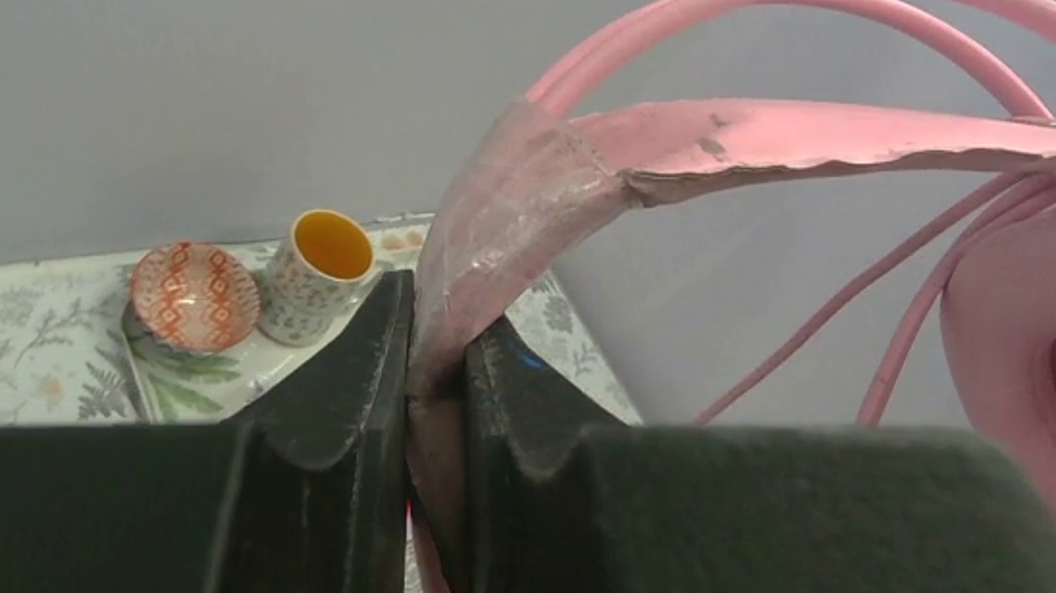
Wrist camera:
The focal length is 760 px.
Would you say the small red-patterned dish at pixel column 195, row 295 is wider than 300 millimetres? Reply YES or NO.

NO

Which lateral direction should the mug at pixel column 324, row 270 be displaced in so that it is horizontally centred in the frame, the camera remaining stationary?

Right

